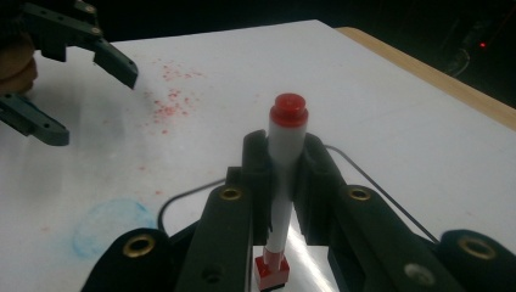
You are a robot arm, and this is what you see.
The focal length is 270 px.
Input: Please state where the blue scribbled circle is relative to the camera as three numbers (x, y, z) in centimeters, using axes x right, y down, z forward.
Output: (-9.2, 4.7, 17.7)
